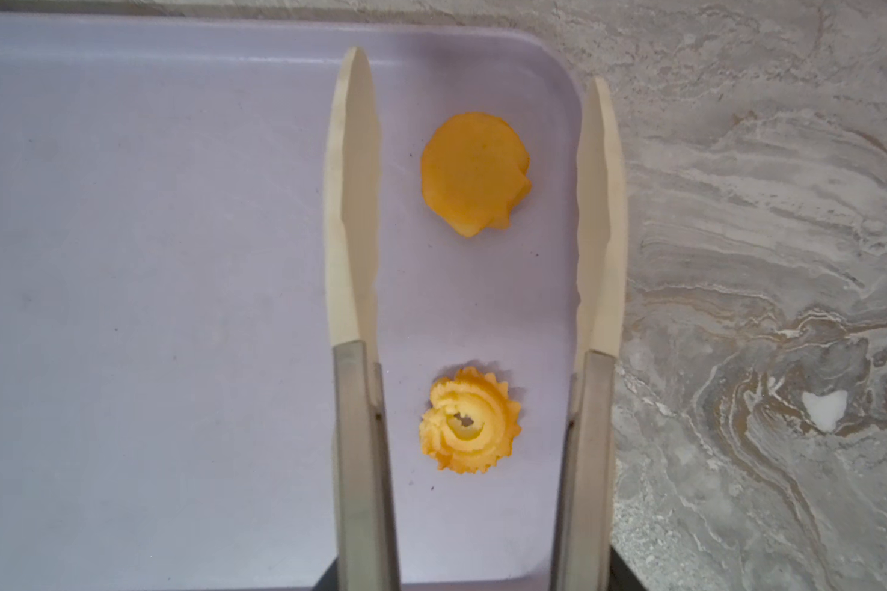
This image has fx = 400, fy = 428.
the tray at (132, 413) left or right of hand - left
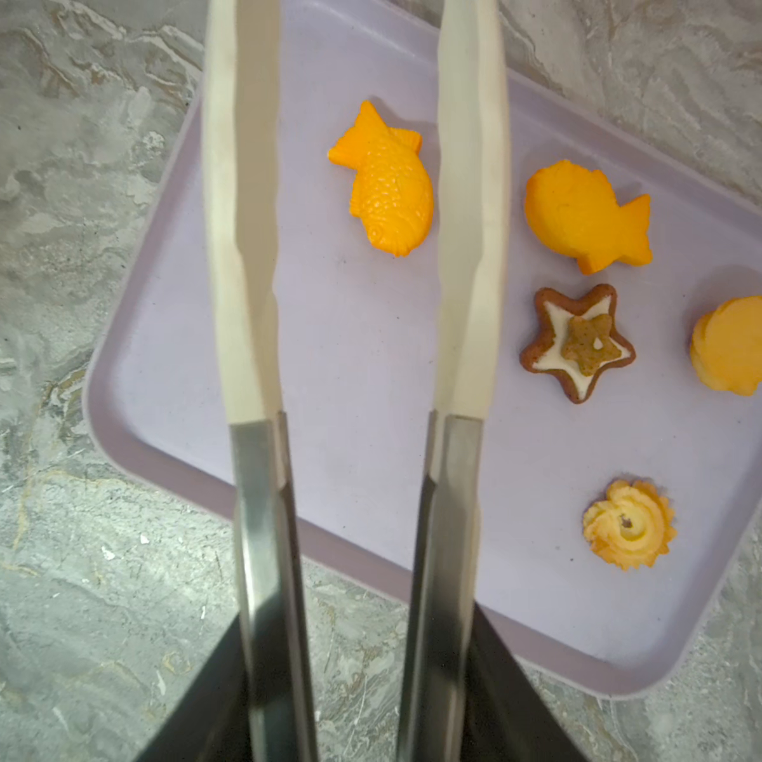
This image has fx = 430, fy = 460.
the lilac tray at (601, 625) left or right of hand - right
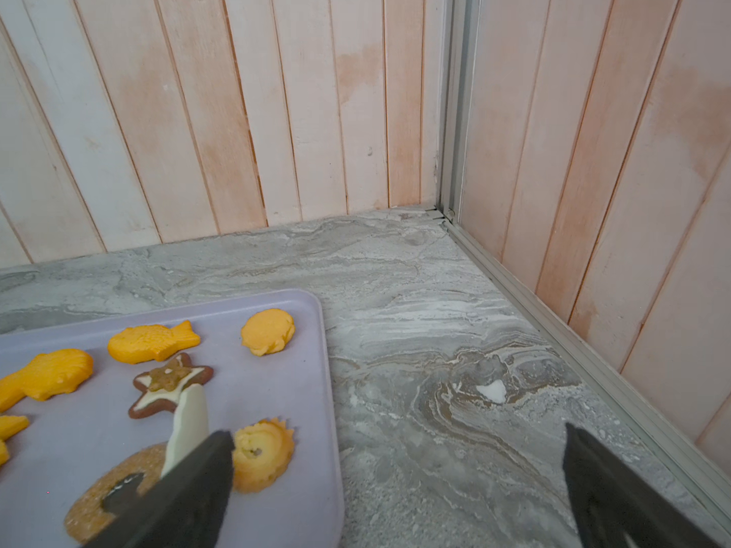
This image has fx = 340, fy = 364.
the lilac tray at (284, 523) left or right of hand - left
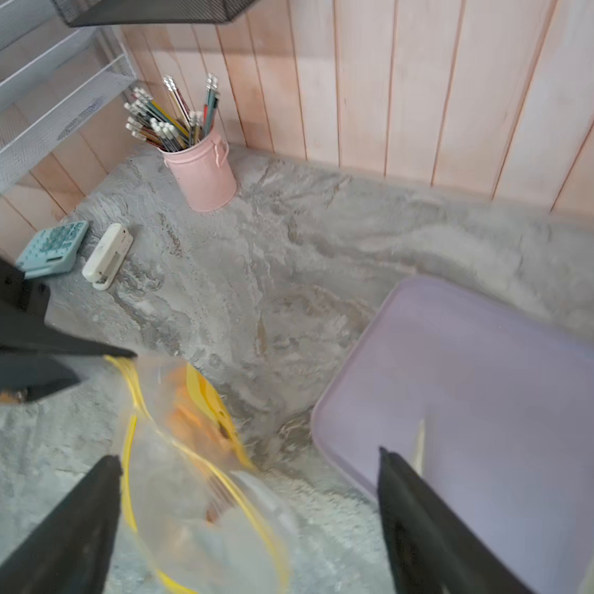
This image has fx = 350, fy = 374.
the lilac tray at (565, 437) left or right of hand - right
